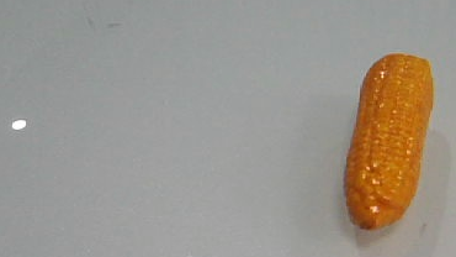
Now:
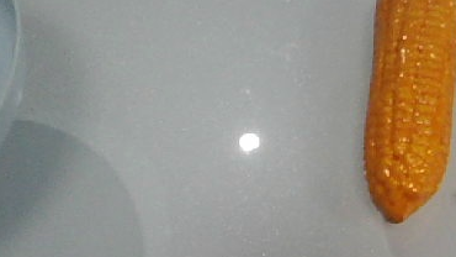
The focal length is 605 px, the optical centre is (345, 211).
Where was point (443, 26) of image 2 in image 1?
[415, 91]
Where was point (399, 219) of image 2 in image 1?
[372, 224]
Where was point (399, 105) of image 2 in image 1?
[377, 135]
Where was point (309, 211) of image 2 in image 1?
[290, 232]
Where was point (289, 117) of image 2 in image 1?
[279, 167]
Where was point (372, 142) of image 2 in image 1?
[352, 163]
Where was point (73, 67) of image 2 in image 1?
[97, 124]
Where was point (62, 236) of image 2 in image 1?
[55, 237]
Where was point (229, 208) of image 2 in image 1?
[216, 225]
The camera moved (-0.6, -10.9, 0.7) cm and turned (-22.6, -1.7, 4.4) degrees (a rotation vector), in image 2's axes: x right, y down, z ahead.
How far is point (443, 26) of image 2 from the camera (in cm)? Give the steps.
Match in image 1: (415, 91)
Lens distortion: small
With the camera's turn undone = (415, 91) rotated by (22.6, 1.7, -4.4) degrees = (426, -203)
Parallax in y = -203 - 26 = -229 px
Pixels from centre = -203 - 211 = -414 px
Depth = (focal length · move down - pixels from centre · move ahead) / parallax = (605 · (-10.9) - (-414) · 0.7) / (-229) = (-6594.5 - (-289.8)) / (-229) = -6304.7 / (-229) = 27.5 cm
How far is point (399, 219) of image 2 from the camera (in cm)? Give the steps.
Match in image 1: (372, 224)
Lens distortion: small
With the camera's turn undone = (372, 224) rotated by (22.6, 1.7, -4.4) degrees = (384, -29)
Parallax in y = -29 - 219 = -248 px
Pixels from centre = -29 - 211 = -240 px
Depth = (focal length · move down - pixels from centre · move ahead) / parallax = (605 · (-10.9) - (-240) · 0.7) / (-248) = (-6594.5 - (-168)) / (-248) = -6426.5 / (-248) = 25.9 cm
